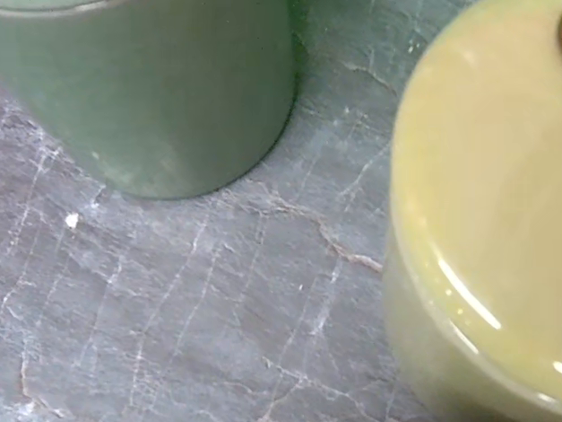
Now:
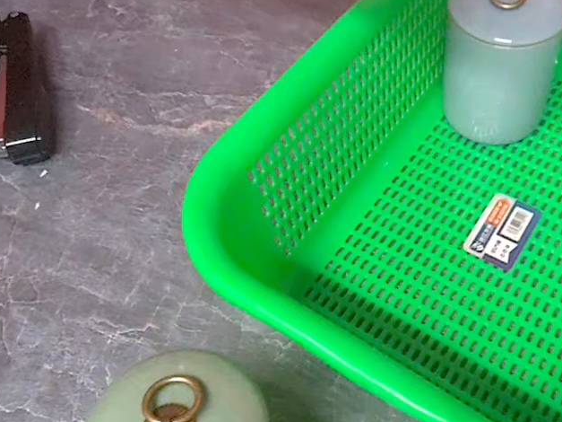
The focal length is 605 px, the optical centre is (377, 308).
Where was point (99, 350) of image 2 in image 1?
out of view
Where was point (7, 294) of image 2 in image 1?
out of view
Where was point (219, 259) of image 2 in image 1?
out of view
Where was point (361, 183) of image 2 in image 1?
out of view
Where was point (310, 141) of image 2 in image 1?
out of view
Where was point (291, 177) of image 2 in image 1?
out of view
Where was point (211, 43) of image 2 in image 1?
out of view
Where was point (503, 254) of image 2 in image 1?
out of view
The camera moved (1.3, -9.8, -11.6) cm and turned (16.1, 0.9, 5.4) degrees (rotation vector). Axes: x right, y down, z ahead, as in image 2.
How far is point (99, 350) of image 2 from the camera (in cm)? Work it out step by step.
Match in image 1: out of view, so can't triangulate
Depth by eye ≈ 37.0 cm
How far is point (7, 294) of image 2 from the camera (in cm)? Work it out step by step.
Match in image 1: out of view, so can't triangulate
Depth by eye ≈ 39.1 cm
